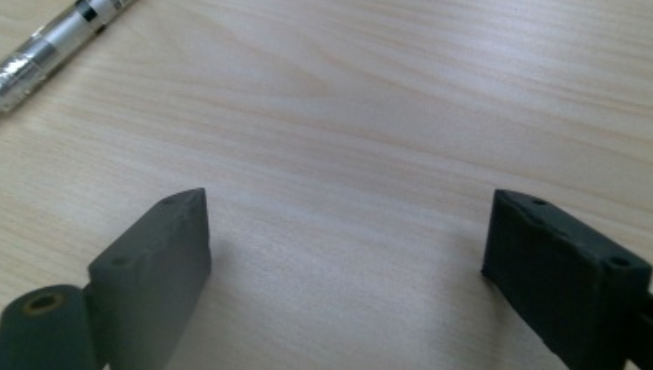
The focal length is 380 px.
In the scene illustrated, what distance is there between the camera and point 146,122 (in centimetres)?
12.6

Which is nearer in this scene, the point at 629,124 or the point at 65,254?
the point at 65,254

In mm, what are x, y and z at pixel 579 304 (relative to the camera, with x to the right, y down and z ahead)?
(42, 20, 64)

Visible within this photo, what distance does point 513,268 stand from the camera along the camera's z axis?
3.18 inches

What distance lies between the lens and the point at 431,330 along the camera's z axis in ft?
0.322

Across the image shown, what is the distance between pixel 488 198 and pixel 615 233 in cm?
3.7

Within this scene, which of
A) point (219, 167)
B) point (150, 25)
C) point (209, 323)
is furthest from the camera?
point (150, 25)

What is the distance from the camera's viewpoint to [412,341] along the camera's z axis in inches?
3.80

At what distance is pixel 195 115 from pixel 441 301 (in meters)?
0.097

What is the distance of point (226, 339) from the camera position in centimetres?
9.5

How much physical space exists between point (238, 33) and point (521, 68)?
0.110m

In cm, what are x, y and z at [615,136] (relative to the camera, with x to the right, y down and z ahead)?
(9.8, -1.7, 13.0)

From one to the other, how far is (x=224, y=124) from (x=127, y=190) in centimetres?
3.7

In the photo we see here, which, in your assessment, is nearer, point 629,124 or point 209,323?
point 209,323

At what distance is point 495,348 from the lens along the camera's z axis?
0.097 m

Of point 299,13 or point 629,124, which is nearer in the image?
point 629,124

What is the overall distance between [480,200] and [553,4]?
0.347 feet

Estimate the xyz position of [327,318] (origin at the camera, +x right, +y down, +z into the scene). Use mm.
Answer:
(0, 35, 98)

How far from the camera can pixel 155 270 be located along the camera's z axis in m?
0.065

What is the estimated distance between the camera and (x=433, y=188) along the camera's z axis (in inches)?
4.64

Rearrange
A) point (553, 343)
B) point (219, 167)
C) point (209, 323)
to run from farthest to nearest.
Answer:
point (219, 167), point (209, 323), point (553, 343)

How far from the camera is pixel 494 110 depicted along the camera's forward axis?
13.4 centimetres

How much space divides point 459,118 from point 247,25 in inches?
3.54
